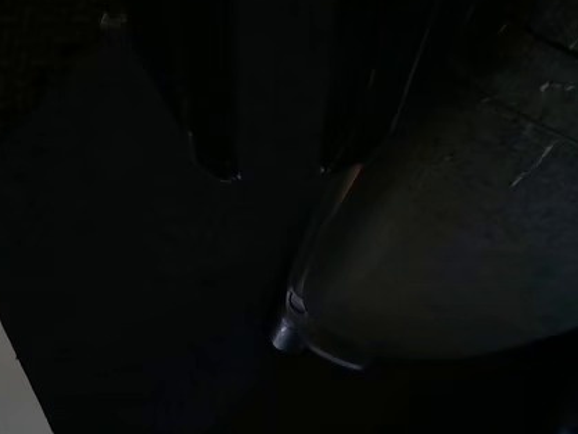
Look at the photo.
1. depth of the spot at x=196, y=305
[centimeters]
Close to 57.8 centimeters.
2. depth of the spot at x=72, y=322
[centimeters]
Close to 56.5 centimeters.
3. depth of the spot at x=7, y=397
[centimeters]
Close to 54.0 centimeters.
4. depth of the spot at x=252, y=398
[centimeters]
Close to 55.2 centimeters.
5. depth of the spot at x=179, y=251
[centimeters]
Close to 59.4 centimeters.
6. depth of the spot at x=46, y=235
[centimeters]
Close to 59.1 centimeters.
